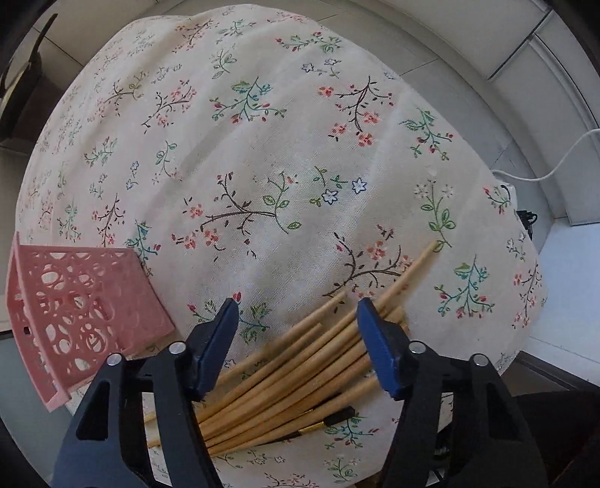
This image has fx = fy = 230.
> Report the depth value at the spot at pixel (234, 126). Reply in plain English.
The depth is 137 mm.
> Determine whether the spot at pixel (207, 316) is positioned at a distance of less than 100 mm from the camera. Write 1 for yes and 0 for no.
0
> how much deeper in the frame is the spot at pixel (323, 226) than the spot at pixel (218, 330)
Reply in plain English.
Approximately 44 mm.
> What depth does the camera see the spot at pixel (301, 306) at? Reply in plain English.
131 mm, roughly.
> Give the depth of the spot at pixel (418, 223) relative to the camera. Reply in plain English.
Its depth is about 129 mm.
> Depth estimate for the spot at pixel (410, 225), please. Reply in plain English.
Looks like 129 mm.
